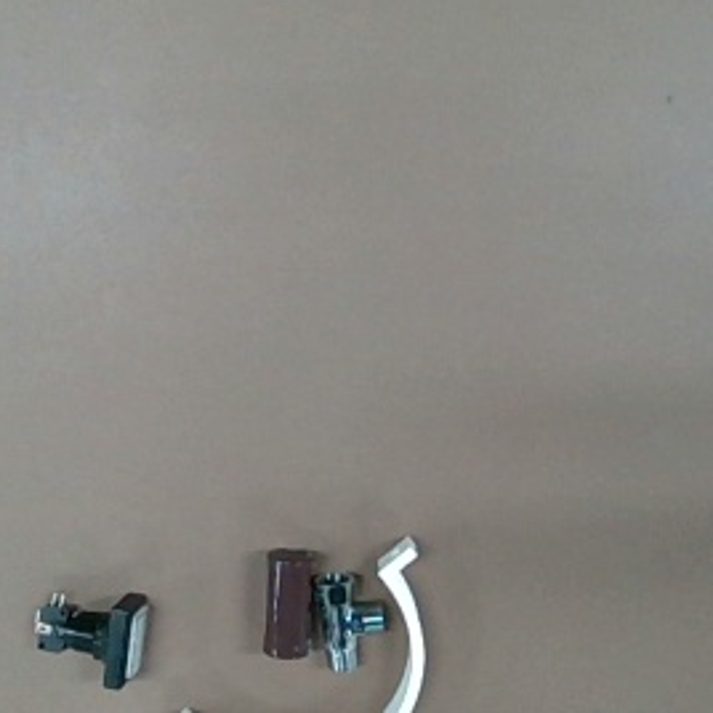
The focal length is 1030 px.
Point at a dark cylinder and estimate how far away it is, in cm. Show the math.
Position in the image: (288, 565)
Edge pixels: (287, 658), (291, 549)
Size in pixels = sqrt((291 - 287)**2 + (658 - 549)**2) = 109 px
Physical size ~ 6.4 cm
Depth = focal length * physical size / size in pixels = 1030 * 6.4 / 109 = 60.5 cm
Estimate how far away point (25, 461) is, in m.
0.619
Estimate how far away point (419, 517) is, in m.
0.628
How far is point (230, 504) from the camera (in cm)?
62.5
